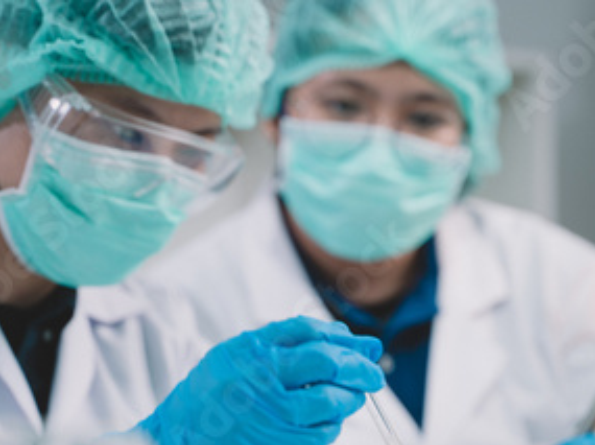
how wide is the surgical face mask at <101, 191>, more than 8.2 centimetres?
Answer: yes
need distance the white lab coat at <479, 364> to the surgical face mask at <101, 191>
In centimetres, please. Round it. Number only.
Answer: 46
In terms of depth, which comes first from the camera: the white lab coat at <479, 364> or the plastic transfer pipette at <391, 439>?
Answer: plastic transfer pipette
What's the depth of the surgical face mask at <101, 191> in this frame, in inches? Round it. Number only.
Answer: 40
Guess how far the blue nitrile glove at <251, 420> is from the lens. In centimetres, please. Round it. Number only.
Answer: 93
